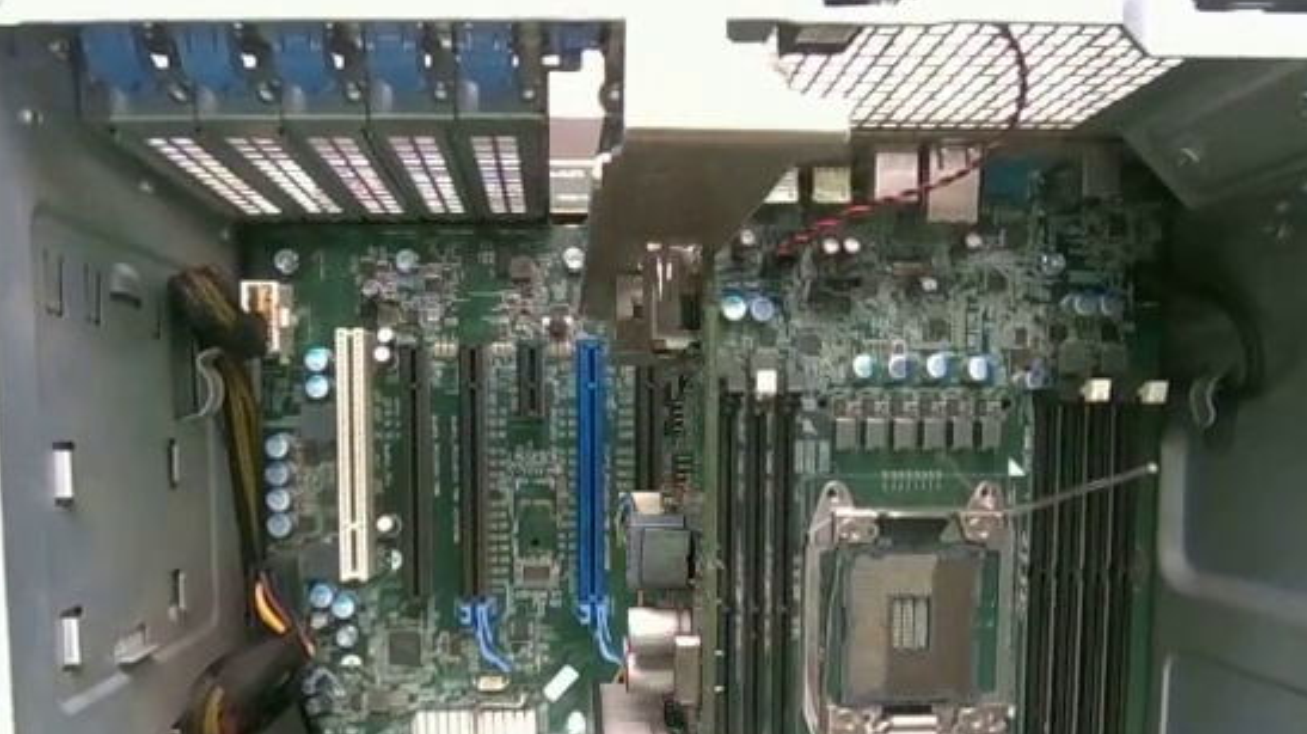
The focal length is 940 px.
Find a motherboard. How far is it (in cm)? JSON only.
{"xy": [904, 407], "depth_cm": 33.5}
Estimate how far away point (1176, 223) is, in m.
0.326
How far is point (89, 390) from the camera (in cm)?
22.5
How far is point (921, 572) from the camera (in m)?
0.339
